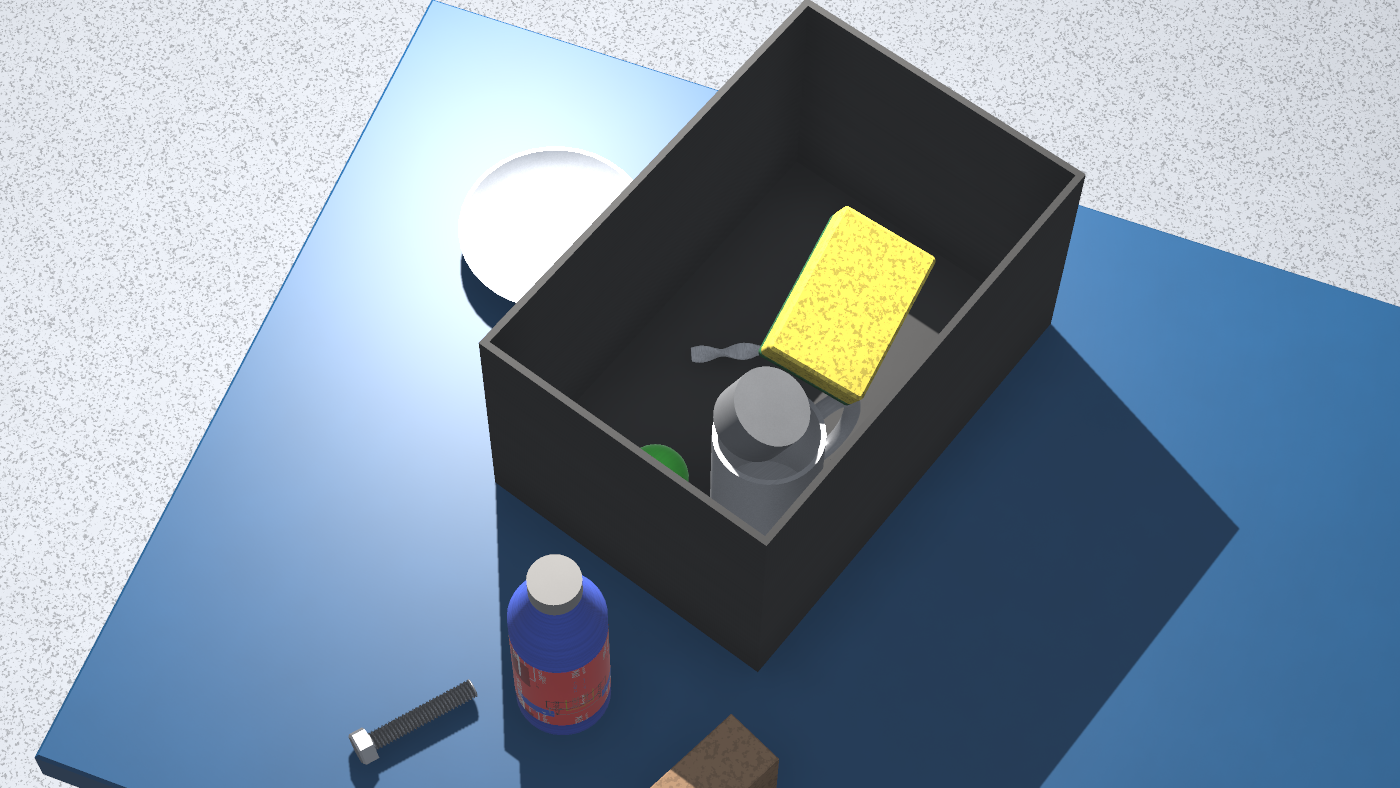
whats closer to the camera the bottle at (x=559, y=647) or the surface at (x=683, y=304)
bottle at (x=559, y=647)
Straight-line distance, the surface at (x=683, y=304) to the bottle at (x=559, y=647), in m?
0.31
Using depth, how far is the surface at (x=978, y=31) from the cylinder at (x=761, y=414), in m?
1.40
